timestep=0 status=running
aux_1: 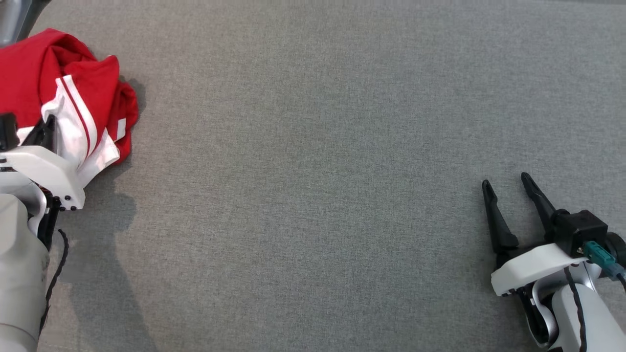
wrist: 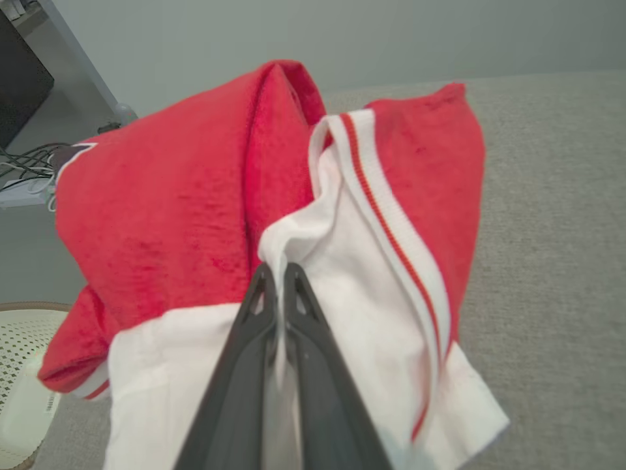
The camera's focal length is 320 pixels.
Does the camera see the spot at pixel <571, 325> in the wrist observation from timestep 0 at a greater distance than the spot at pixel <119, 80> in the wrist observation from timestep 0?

No.

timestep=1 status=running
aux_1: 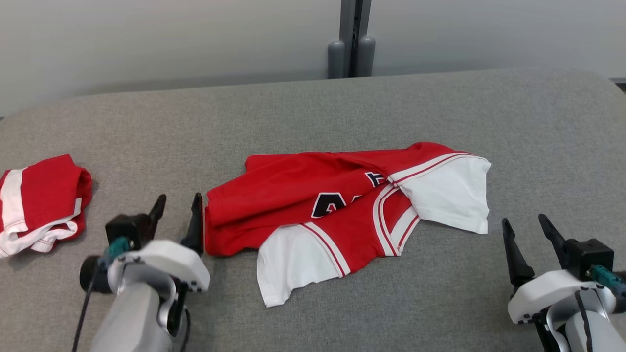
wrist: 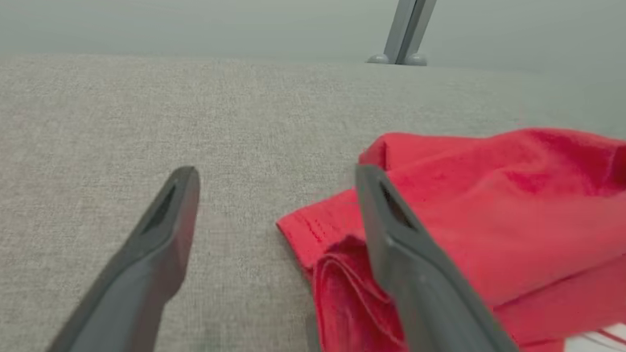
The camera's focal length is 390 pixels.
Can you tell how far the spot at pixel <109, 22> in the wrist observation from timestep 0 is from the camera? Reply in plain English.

The range from the camera to the spot at pixel <109, 22> in the wrist observation from timestep 0 is 477 mm.

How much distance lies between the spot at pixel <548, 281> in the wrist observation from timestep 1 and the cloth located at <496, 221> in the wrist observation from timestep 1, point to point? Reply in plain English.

Taking depth into account, the spot at pixel <548, 281> in the wrist observation from timestep 1 and the cloth located at <496, 221> in the wrist observation from timestep 1 are 31 mm apart.

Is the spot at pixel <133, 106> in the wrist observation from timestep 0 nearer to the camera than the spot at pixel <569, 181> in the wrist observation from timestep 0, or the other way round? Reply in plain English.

Between the spot at pixel <569, 181> in the wrist observation from timestep 0 and the spot at pixel <133, 106> in the wrist observation from timestep 0, the lens is nearest to the spot at pixel <569, 181> in the wrist observation from timestep 0.

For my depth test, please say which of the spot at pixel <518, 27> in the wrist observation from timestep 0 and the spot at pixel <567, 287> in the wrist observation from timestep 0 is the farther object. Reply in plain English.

Of the spot at pixel <518, 27> in the wrist observation from timestep 0 and the spot at pixel <567, 287> in the wrist observation from timestep 0, the one sitting further away is the spot at pixel <518, 27> in the wrist observation from timestep 0.

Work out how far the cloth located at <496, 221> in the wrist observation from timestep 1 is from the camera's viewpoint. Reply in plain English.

Along the camera's viewing axis, the cloth located at <496, 221> in the wrist observation from timestep 1 is 179 mm out.

